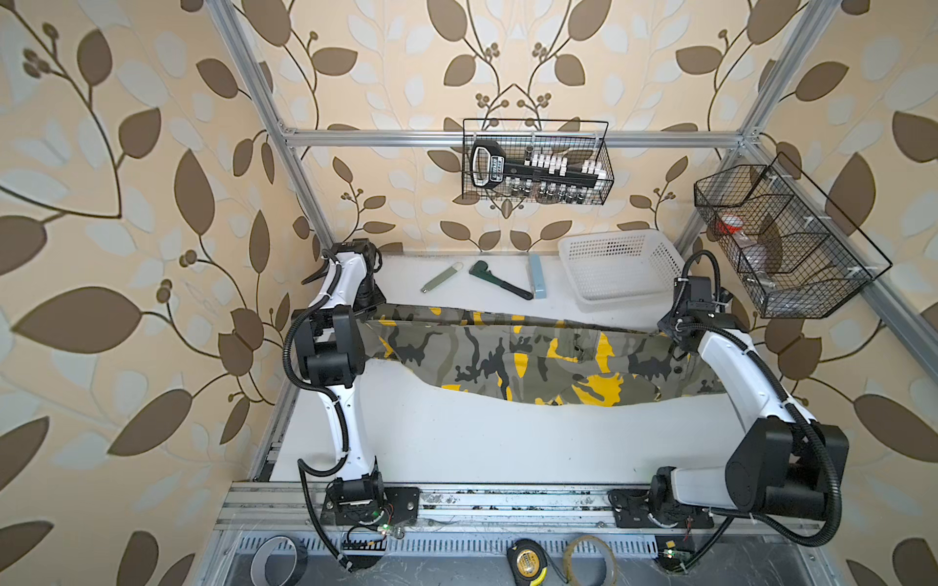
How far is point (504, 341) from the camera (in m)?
0.931
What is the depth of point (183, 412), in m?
0.659
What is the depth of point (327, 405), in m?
0.607
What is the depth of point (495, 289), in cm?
113.5
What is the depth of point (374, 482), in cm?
67.7
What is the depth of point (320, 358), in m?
0.585
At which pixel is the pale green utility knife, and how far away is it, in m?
(440, 278), 1.164 m
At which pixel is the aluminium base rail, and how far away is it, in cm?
(241, 509), 76.5 cm
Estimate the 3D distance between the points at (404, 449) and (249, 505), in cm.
33.7
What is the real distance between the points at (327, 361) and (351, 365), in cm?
3.9
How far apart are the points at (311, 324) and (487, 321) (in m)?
0.544
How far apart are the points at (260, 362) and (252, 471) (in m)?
0.254
